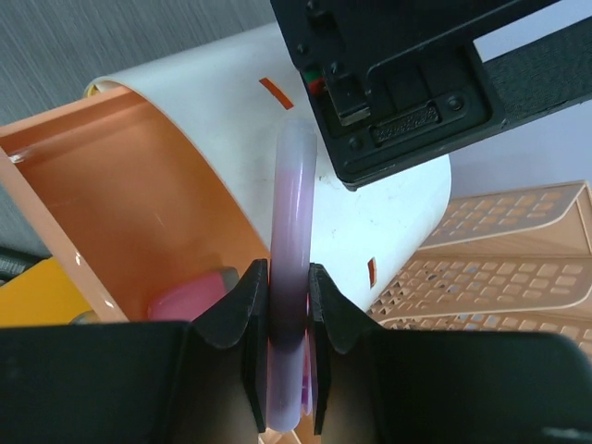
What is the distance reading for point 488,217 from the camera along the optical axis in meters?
0.342

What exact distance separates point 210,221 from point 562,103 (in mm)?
183

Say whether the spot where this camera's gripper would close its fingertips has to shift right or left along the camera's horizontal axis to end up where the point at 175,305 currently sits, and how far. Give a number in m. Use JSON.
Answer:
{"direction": "left", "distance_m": 0.065}

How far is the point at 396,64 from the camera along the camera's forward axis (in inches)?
3.89

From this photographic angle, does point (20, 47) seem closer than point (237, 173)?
No

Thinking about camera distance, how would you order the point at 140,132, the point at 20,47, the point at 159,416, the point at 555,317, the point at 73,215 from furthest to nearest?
the point at 555,317 > the point at 20,47 > the point at 140,132 > the point at 73,215 > the point at 159,416

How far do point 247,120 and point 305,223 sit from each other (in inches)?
2.89

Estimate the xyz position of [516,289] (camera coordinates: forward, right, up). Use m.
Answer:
(0.356, 0.217, -0.067)

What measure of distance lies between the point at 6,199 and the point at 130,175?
19.1 cm

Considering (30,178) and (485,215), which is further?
(485,215)

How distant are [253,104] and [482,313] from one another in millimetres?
300

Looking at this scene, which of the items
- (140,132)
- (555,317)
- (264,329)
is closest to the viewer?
(264,329)

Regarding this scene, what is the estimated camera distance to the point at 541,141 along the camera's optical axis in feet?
1.477

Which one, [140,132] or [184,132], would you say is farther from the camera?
[140,132]

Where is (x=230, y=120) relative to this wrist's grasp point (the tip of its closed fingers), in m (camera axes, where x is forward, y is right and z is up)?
(0.017, -0.028, 0.064)

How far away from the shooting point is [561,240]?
1.211 feet

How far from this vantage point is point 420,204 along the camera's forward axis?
239 mm

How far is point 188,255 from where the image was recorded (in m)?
0.219

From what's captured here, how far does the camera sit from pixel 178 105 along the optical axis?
0.164 metres

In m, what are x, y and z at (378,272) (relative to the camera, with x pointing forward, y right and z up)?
(0.218, 0.049, -0.031)

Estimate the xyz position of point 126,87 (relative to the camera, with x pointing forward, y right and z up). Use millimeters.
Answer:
(178, -85, 67)

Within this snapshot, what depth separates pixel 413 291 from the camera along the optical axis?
43.4 centimetres

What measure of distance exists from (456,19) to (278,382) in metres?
0.120

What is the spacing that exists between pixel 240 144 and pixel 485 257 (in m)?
0.382

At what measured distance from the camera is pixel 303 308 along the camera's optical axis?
12.5 centimetres

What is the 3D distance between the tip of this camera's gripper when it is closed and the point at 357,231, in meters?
0.059

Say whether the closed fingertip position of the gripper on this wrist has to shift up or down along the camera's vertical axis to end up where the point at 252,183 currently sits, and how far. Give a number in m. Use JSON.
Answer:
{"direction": "up", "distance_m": 0.035}
